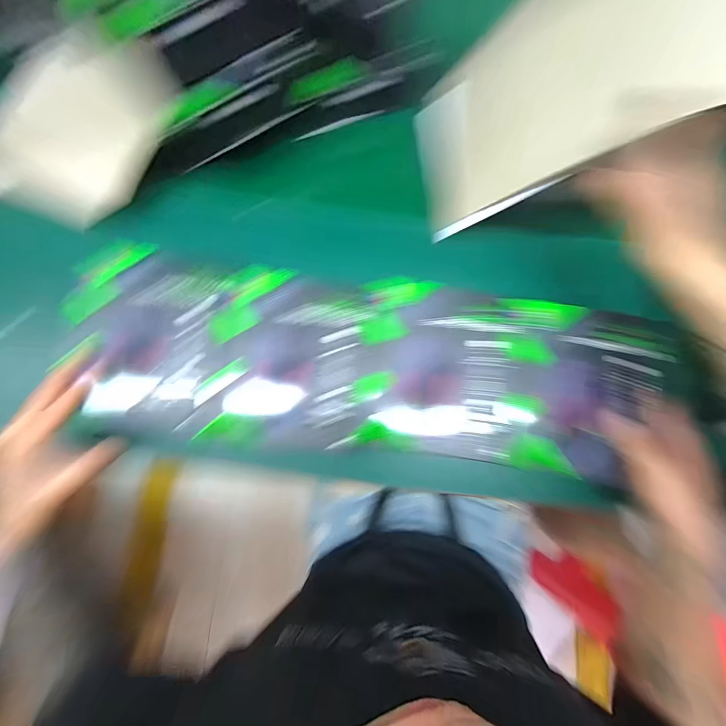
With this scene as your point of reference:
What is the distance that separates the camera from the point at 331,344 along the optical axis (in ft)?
1.118

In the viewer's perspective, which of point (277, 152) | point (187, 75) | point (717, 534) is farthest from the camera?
point (277, 152)

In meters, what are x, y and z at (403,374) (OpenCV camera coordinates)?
(0.044, 0.012, 0.333)

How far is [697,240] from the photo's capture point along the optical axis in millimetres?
251

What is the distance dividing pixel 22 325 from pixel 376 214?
4.395ft

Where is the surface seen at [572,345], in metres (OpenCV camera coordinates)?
(0.224, -0.018, 0.329)

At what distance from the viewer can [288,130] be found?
430 mm

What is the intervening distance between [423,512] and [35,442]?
19.39 inches

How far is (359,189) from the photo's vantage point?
0.511 m

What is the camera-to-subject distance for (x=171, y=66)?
32.5 cm

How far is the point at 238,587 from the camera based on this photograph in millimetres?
973

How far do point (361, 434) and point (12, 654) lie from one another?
815 mm

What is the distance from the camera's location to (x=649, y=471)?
0.303 metres

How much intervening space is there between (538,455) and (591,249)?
0.950 ft

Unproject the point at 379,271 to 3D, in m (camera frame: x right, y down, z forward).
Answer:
(0.031, -0.170, 0.569)

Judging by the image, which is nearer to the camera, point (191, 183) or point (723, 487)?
point (723, 487)

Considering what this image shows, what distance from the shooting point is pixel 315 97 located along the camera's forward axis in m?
0.402

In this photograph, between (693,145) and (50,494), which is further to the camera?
(50,494)

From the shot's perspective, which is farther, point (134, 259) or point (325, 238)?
point (325, 238)

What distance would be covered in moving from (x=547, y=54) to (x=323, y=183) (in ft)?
1.093

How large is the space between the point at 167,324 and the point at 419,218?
42.4 centimetres

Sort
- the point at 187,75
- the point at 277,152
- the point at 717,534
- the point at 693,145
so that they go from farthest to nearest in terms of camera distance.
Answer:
the point at 277,152 > the point at 187,75 > the point at 717,534 > the point at 693,145

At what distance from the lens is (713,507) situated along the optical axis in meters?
0.283
